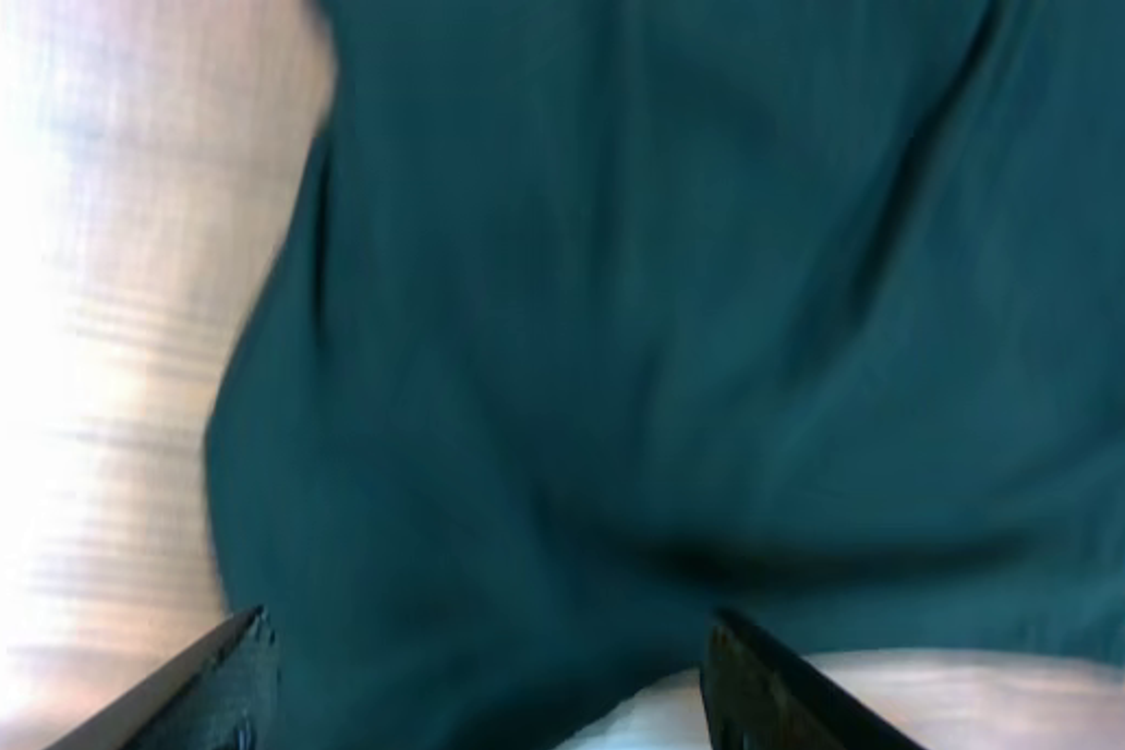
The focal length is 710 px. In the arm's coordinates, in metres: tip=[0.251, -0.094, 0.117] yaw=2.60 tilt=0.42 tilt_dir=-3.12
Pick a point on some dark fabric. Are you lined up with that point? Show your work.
Dark fabric: pixel (720, 332)
Where the gripper would land: (338, 404)
Offset right in the picture ≈ 0.140 m
Offset up in the picture ≈ 0.017 m
Picture right, in the arm's axes = (cos(yaw), sin(yaw)) = (cos(2.60), sin(2.60)) = (-0.857, 0.516)
Picture up, in the arm's axes = (-sin(yaw), cos(yaw)) = (-0.516, -0.857)
Move = offset right * picture right + offset up * picture up = 0.140 * (-0.857, 0.516) + 0.017 * (-0.516, -0.857) = (-0.129, 0.058) m
Target = tip + move = (0.251, -0.094) + (-0.129, 0.058) = (0.122, -0.036) m
Length of the move = sqrt((-0.129)^2 + 0.058^2) = 0.141 m
Lined up (within 0.02 m)? 0.141 >= 0.02, so no
